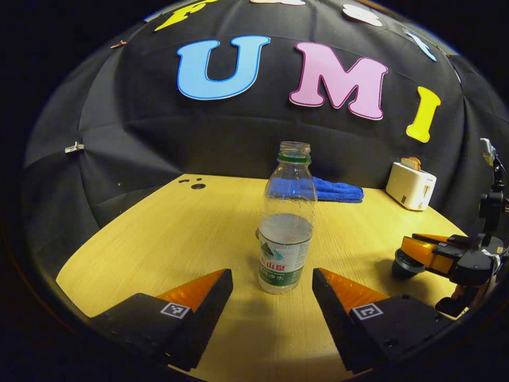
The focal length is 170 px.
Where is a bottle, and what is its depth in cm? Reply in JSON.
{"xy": [289, 206], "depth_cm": 15.7}
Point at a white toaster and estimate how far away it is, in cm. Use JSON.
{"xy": [411, 183], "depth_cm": 48.2}
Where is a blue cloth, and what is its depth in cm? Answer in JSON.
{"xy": [343, 192], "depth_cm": 55.3}
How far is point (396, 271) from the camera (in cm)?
21.9
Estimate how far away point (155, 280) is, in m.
0.199
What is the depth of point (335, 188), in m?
0.573
